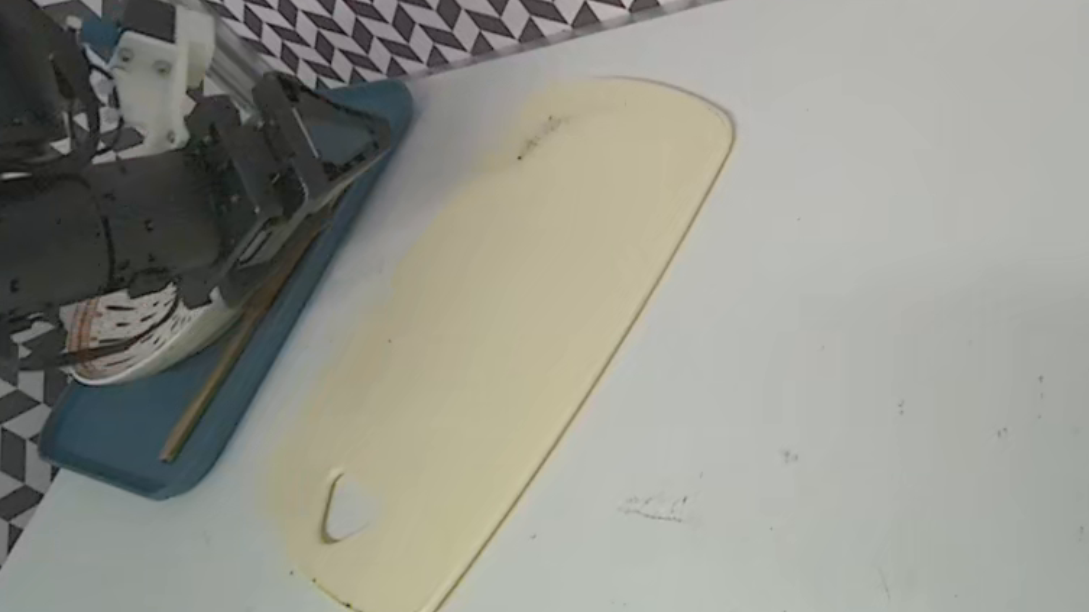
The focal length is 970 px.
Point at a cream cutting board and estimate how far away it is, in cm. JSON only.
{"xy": [495, 352], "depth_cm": 45.2}
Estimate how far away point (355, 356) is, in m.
0.508
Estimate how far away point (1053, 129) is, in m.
0.367
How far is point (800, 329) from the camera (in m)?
0.373
